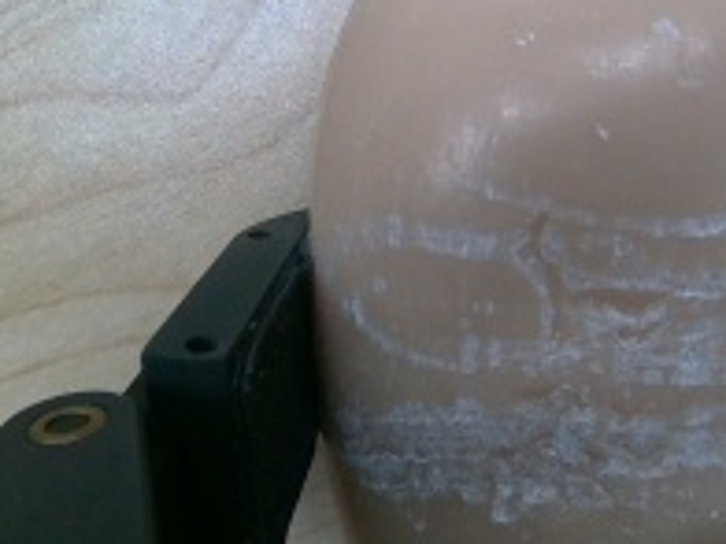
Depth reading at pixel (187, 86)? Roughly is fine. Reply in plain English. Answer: Maybe 4 inches.
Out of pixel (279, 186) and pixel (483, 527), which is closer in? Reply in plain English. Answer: Should be pixel (483, 527).
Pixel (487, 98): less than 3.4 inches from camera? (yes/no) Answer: yes
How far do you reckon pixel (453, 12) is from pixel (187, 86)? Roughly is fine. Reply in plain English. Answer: Looks like 2 inches.
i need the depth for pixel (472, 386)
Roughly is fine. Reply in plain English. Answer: Looks like 3 inches.
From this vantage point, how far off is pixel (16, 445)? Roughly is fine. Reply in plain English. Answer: Pixel (16, 445) sits about 3 inches away.
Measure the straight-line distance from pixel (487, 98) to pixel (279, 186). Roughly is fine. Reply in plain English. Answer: That's roughly 2 inches.
